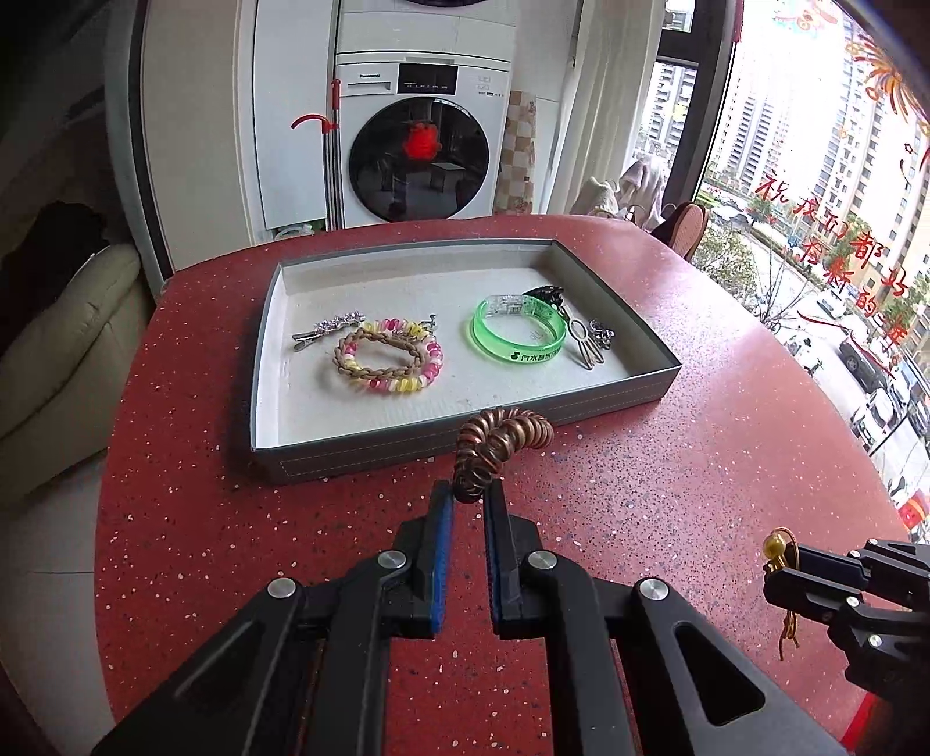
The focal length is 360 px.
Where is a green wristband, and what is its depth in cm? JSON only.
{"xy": [534, 308], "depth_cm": 30.2}
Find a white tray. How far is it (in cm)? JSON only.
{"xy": [314, 423], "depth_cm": 21.3}
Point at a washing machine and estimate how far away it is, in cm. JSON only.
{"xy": [421, 129], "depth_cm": 94.4}
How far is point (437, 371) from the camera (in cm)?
24.3
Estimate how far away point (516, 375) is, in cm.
25.7
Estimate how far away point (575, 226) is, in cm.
50.4
